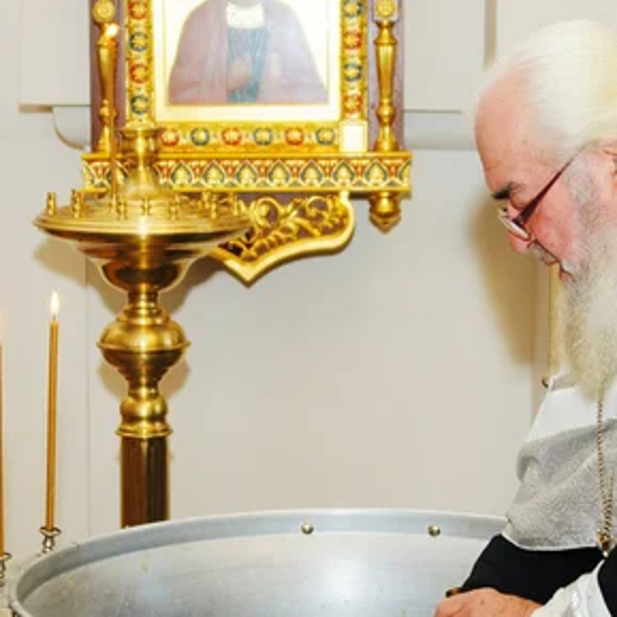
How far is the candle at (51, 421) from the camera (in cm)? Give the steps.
Edges: (51, 295), (51, 549)
Real size: about 32.2 cm
Apparent size = 549 - 295 = 254 px
Focal length: about 1830 px
Distance = focal length * real size / apparent size = 1830 * 32.2 / 254 = 232.0 cm
